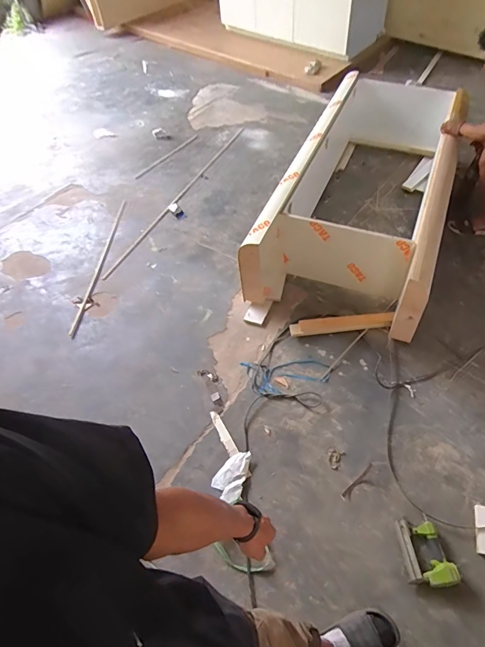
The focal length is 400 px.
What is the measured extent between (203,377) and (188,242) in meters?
0.99

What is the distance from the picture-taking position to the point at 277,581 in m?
1.21

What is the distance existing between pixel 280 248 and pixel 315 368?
2.019 ft

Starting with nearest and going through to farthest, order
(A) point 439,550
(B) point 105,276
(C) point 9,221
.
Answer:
(A) point 439,550 → (B) point 105,276 → (C) point 9,221

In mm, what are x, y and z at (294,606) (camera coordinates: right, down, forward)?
(167, 913, 1155)

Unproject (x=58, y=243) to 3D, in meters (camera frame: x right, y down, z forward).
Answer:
(-0.982, -0.413, 2.372)

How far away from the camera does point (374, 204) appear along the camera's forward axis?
2.45 meters

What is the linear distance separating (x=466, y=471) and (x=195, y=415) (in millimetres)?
1087

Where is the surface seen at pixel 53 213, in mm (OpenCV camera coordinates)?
(-1080, -614, 2558)

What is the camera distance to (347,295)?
1990 millimetres

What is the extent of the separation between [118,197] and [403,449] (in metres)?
2.15

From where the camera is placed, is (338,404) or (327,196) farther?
(327,196)

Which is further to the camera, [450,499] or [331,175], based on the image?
[331,175]

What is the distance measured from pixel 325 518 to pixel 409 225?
5.824 feet

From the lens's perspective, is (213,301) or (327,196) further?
(327,196)

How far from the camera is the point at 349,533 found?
1265 millimetres

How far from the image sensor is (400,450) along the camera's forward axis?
1.44 meters

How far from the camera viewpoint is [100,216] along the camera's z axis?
251.1 cm

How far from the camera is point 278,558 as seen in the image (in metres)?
1.25

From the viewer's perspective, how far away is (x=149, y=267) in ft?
7.21

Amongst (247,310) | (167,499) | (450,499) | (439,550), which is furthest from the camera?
(247,310)

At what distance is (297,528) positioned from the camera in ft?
4.25

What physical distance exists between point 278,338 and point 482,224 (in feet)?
4.50
